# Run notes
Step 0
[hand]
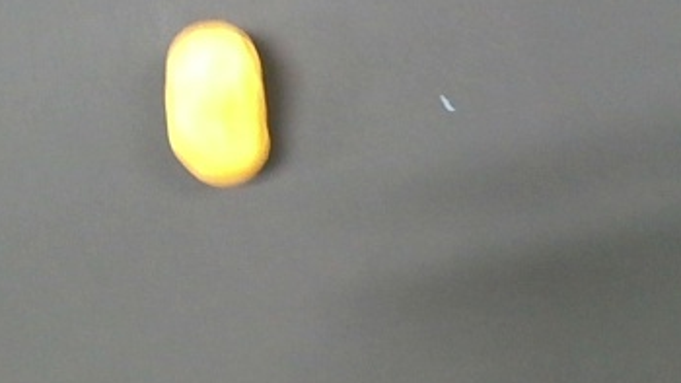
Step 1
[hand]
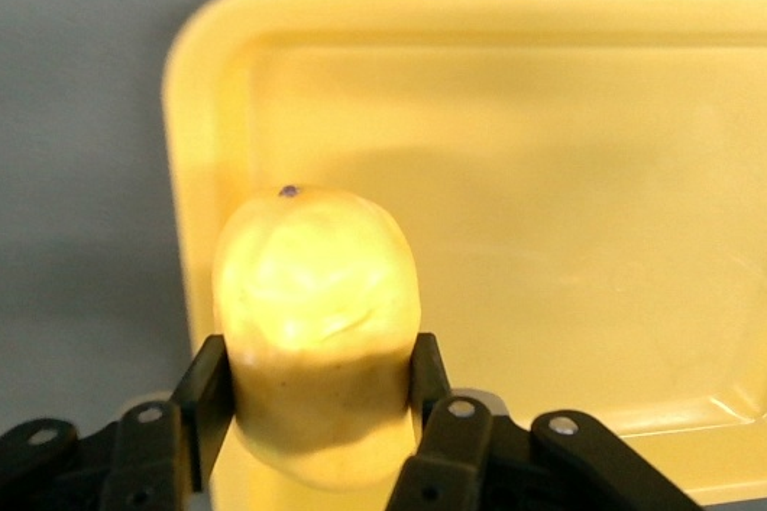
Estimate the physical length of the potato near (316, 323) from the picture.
I'd say 79 mm.

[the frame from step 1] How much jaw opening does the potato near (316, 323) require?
Maybe 49 mm.

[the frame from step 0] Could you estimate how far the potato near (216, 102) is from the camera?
417 mm, roughly.

